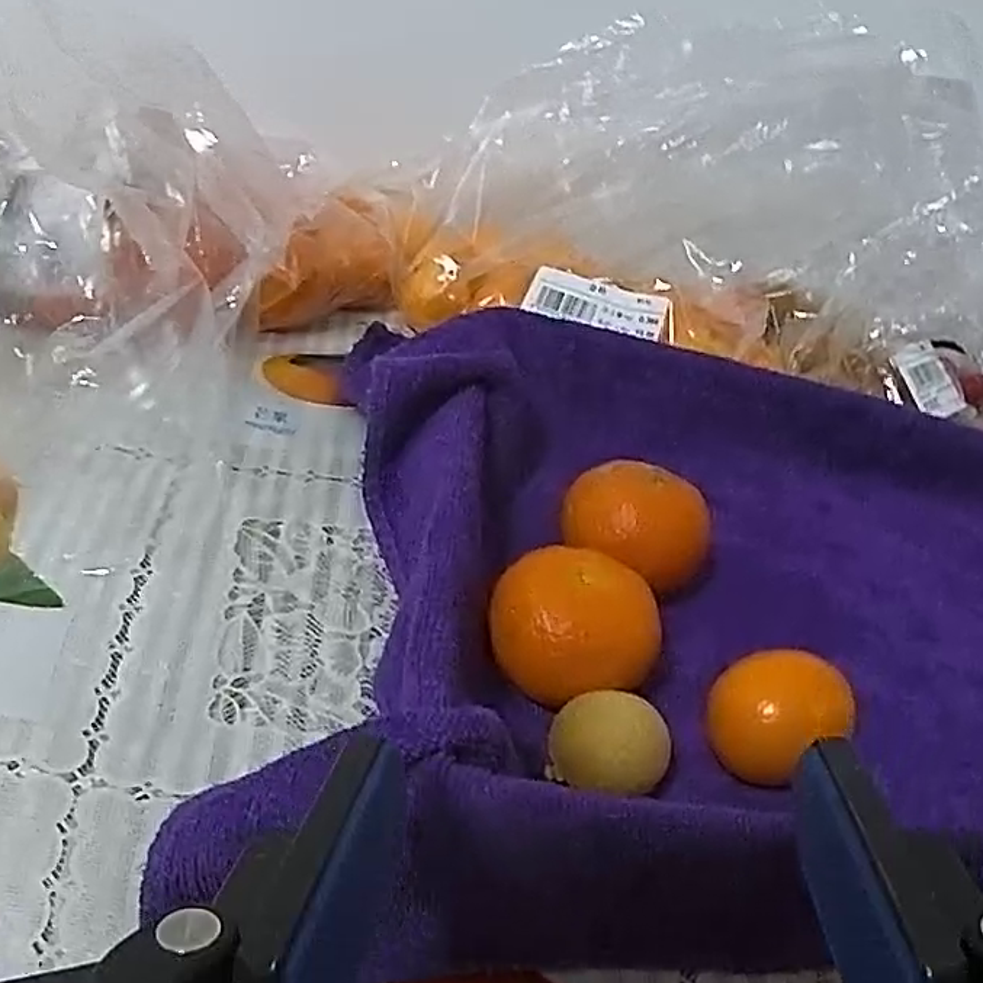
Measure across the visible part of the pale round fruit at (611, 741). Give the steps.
True size ≈ 2.6 cm
Edge pixels: (548, 734), (672, 749)
Size in the image = √((672 − 548)² + (749 − 734)²) = 125 px
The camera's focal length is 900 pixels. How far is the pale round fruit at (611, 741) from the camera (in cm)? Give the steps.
Depth = focal length × true size ÷ size in the image = 900 × 2.6 ÷ 125 = 18.7 cm
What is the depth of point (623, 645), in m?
0.200
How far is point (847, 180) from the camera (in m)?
0.404
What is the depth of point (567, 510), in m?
0.244
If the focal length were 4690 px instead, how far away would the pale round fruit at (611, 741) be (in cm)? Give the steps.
Depth = focal length × true size ÷ size in the image = 4690 × 2.6 ÷ 125 = 97.6 cm
